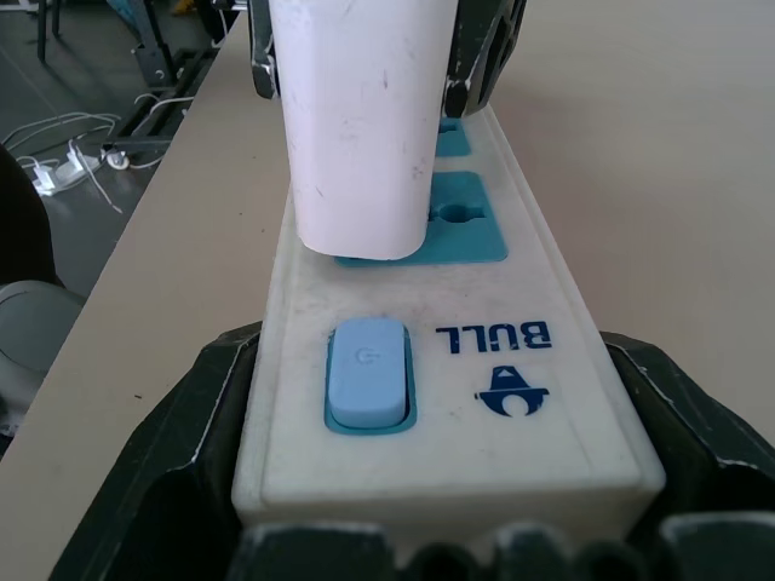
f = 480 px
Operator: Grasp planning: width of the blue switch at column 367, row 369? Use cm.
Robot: It measures about 1.1cm.
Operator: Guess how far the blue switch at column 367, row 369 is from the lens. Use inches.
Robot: The depth is 2.7in.
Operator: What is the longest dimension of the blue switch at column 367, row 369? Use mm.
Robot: I make the blue switch at column 367, row 369 about 17mm.
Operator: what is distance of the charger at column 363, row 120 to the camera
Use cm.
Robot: I'd estimate 6.6cm.
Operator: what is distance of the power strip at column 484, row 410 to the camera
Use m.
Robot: Close to 0.068m.
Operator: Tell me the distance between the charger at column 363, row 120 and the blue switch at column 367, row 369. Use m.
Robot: Roughly 0.035m in a straight line.
